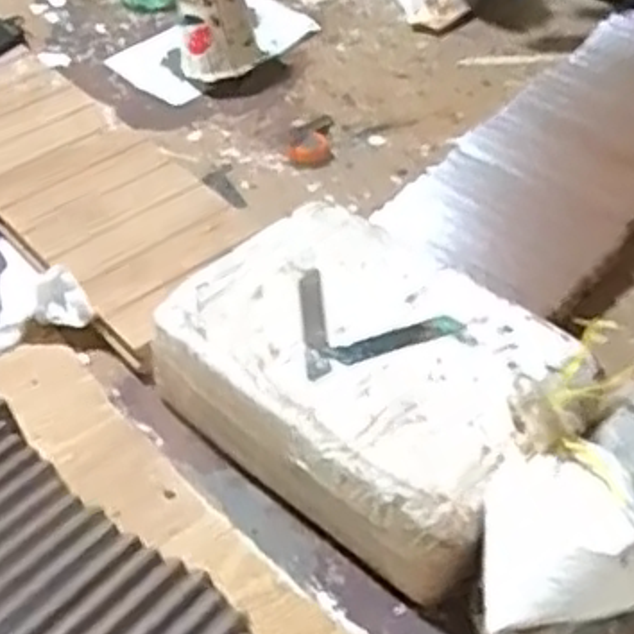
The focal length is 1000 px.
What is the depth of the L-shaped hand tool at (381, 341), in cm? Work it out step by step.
Edges: (306, 366), (465, 326)
Actual span parallel to the image plane ≈ 11.8 cm
Span in the image = √((465 - 306)² + (366 - 326)²) = 164 px
Depth = focal length × actual span / span in the image = 1000 × 11.8 / 164 = 72.0 cm
